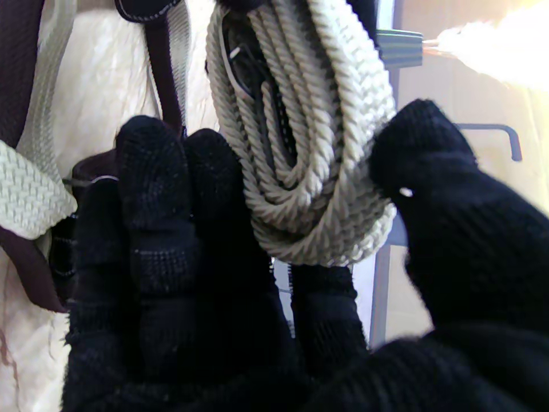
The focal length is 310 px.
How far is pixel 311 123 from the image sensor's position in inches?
3.36

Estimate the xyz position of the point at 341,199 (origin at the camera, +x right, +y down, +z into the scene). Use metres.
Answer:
(0.017, -0.002, 0.083)

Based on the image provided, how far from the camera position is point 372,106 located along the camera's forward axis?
0.082 m

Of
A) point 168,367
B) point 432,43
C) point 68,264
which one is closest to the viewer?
point 168,367

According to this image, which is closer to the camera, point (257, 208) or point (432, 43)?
point (257, 208)

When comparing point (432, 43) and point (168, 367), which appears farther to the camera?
point (432, 43)

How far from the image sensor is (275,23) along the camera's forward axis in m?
0.087

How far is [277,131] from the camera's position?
0.098m

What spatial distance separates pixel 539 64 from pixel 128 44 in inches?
23.94

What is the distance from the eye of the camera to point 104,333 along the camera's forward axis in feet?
0.267

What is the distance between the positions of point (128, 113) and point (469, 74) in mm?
527

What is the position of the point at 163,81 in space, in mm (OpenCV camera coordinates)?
(-127, -142, 347)

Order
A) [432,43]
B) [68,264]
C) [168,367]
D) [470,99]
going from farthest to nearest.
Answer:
[432,43] > [470,99] > [68,264] > [168,367]

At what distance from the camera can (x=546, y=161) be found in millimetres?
447

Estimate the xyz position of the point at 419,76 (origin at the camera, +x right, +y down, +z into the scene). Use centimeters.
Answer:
(24.2, -21.7, 54.3)

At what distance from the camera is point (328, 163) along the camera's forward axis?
0.084 meters

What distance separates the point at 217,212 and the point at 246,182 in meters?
0.014

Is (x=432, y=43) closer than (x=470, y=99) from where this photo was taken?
No

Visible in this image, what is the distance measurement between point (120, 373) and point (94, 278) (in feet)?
0.087

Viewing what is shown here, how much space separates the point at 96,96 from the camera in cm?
27.2

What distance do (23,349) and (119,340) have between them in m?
0.227

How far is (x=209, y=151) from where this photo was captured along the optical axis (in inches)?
3.70
